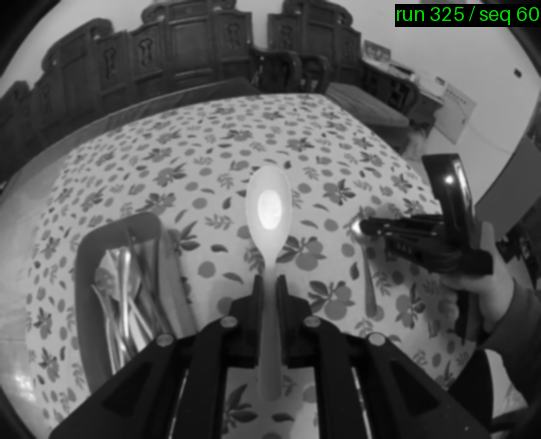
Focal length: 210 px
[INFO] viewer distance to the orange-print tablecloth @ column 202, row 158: 13.5 in
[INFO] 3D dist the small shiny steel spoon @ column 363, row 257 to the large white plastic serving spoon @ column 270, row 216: 6.3 in
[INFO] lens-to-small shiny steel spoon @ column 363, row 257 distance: 10.0 in
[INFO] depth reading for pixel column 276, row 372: 4.1 in
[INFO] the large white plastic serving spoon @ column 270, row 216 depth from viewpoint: 6.5 in
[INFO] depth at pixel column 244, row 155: 13.9 in
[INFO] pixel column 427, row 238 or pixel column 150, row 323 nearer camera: pixel column 427, row 238
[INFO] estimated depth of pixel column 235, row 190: 11.8 in
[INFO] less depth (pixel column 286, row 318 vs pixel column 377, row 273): pixel column 286, row 318
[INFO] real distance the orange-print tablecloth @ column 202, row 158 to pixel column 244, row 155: 2.9 in
